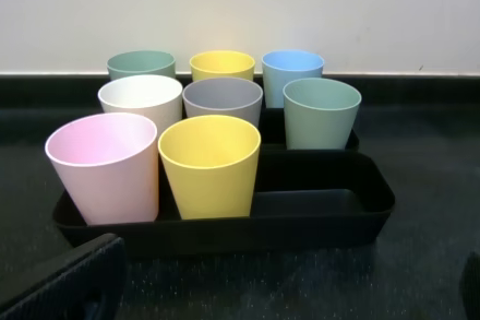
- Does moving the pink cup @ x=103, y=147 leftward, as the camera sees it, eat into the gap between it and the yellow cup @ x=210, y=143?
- no
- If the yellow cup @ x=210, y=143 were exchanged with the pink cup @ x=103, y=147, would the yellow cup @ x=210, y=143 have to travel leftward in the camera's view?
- yes
